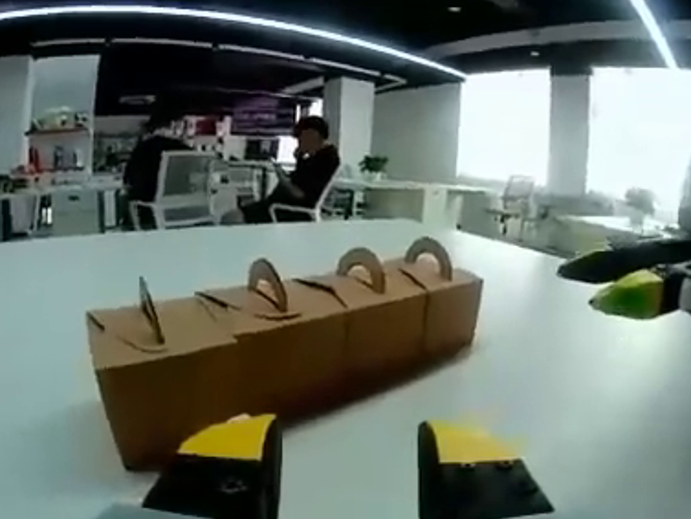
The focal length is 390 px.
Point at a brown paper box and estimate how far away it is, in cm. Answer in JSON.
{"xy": [451, 288], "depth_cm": 39.2}
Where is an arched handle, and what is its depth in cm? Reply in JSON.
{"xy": [358, 259], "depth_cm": 37.9}
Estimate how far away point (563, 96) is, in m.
3.837
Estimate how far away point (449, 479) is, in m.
0.072
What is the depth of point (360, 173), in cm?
476.5
